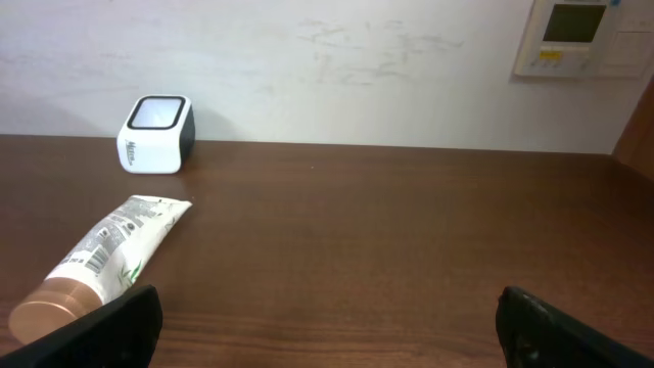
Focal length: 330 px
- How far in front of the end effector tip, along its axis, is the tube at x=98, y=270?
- That'd be 5.3 in.
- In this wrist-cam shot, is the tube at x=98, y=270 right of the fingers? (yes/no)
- No
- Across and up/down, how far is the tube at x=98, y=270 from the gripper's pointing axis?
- You'd move 7.1 in to the left and 3.9 in down.
